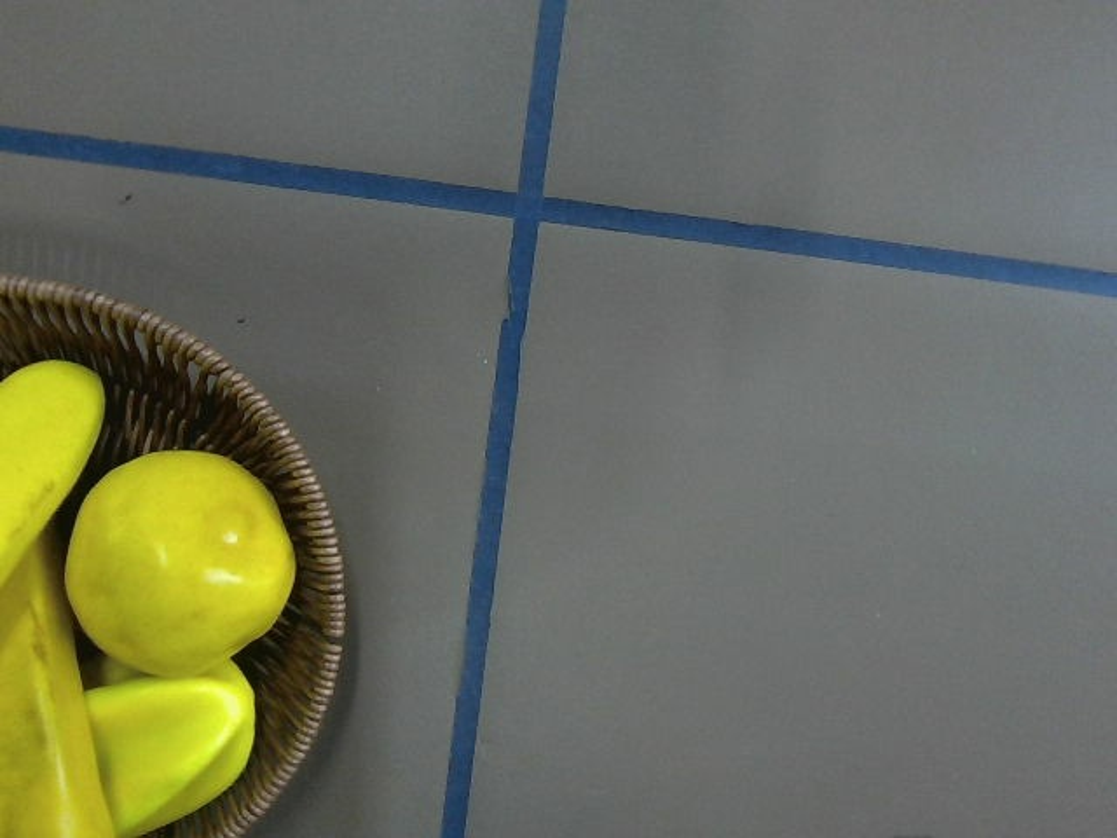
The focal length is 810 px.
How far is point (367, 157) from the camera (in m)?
0.32
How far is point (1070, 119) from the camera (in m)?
0.34
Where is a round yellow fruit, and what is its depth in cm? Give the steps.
Position in the image: (180, 559)
Edge pixels: (127, 462), (224, 656)
Apparent size = √((224 - 127)² + (656 - 462)²) = 217 px
Actual size ≈ 7.3 cm
Distance = focal length · actual size / apparent size = 810 · 7.3 / 217 = 27.2 cm
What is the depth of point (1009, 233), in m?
0.34
